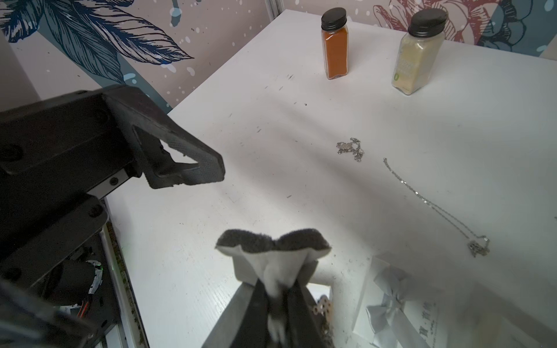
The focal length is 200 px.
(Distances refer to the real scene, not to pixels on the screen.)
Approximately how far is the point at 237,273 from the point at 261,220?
0.729ft

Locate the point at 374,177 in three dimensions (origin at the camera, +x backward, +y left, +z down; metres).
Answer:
(-0.298, -0.149, 0.007)

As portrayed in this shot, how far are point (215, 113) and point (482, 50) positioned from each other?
1.762 ft

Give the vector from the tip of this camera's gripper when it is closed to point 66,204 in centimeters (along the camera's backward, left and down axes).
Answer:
(-1.9, 12.3, -3.3)

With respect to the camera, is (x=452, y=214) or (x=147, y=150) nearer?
(x=147, y=150)

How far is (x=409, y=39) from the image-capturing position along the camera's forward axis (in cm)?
28.8

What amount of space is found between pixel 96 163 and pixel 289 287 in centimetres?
13.9

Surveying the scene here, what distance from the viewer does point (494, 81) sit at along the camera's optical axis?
31.2 centimetres

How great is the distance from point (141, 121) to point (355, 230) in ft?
0.875

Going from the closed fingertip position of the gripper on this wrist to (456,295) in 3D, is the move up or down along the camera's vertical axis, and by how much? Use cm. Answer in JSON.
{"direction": "down", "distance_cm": 7.6}

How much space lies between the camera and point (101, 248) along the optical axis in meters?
0.388

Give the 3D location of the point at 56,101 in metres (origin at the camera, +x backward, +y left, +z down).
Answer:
(-0.105, 0.118, -0.035)

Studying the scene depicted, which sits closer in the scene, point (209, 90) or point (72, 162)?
point (72, 162)

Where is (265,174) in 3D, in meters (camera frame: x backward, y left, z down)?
(-0.358, 0.020, 0.004)

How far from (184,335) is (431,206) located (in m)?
0.377

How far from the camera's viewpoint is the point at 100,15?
0.418 metres

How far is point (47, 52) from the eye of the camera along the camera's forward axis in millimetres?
395

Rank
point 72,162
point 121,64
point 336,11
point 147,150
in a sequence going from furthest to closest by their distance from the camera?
1. point 121,64
2. point 336,11
3. point 147,150
4. point 72,162

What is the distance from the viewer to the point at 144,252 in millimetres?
357

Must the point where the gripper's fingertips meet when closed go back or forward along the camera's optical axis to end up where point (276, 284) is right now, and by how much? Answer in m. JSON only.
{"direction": "back", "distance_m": 0.018}

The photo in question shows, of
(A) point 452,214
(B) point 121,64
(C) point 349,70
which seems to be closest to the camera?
(A) point 452,214

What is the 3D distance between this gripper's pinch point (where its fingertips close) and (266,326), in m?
0.028

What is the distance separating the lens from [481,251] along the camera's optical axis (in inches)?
8.80

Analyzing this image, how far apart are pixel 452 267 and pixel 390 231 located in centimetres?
6.9

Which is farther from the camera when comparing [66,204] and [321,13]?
[321,13]

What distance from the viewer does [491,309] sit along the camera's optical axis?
201mm

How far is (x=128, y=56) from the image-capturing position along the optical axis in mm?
480
